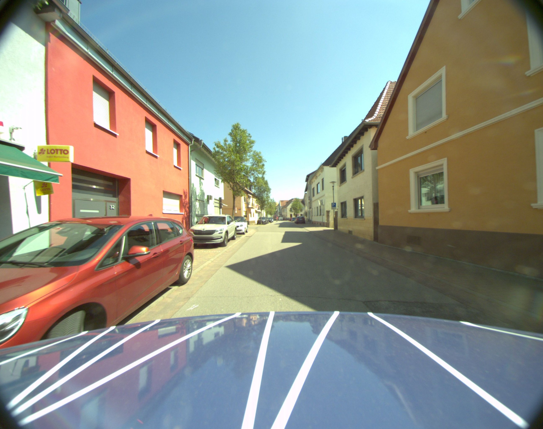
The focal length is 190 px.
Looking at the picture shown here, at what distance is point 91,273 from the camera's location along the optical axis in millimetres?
2217

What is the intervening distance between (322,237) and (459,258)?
57.7 feet

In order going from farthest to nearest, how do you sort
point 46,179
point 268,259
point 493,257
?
point 268,259
point 493,257
point 46,179

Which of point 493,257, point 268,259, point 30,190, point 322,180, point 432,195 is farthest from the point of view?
point 322,180

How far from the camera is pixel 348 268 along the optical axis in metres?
8.69

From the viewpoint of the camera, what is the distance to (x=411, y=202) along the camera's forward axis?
782cm

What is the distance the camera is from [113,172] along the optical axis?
7.06 metres

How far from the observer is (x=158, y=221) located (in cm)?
973

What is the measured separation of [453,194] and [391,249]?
351 centimetres

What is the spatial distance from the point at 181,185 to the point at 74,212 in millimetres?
6399

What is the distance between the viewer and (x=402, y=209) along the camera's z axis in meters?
8.27

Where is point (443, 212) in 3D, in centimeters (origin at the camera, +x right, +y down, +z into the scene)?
(628, -14, 702)

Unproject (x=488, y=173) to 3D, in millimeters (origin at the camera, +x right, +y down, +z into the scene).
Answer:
(5881, -1163, 5190)

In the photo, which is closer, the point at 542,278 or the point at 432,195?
the point at 542,278

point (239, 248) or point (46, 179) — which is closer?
point (46, 179)

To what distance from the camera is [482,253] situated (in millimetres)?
5302

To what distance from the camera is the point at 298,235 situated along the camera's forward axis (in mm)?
25349

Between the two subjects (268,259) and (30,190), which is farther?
(268,259)

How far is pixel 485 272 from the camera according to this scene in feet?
17.0

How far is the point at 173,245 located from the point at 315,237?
65.0 feet

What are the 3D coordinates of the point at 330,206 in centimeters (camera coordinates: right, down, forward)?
(753, -128, 2496)

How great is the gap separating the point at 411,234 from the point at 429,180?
2.19 meters

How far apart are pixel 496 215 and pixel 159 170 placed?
42.6 feet
